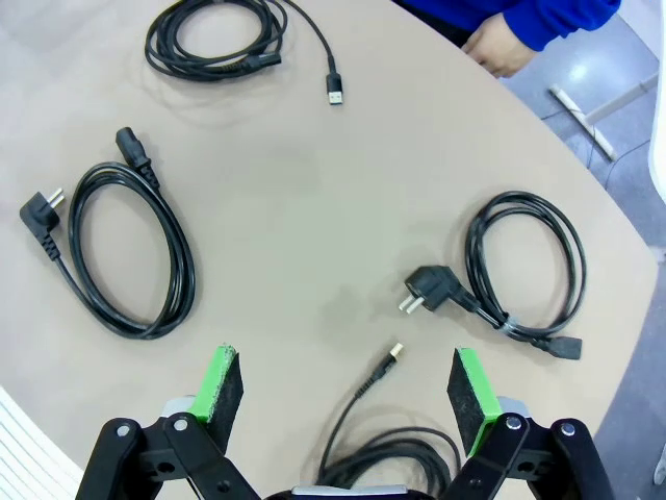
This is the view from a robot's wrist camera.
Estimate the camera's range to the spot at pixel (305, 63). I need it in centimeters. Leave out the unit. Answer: 33.8
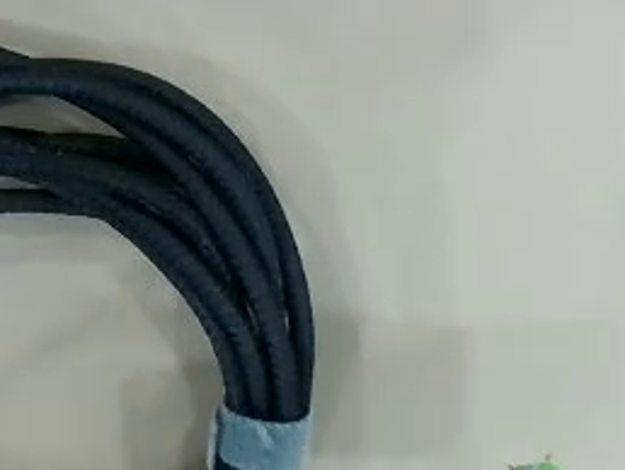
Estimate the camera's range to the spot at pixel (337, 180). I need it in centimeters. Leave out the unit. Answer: 16.1
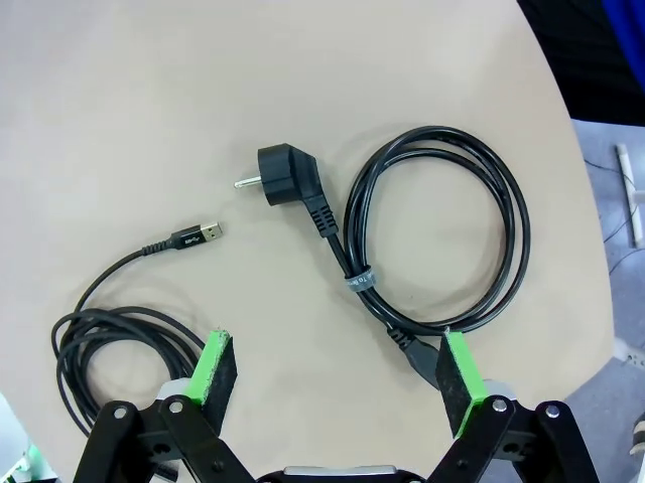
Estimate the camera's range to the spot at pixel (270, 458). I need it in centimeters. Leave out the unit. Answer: 26.5
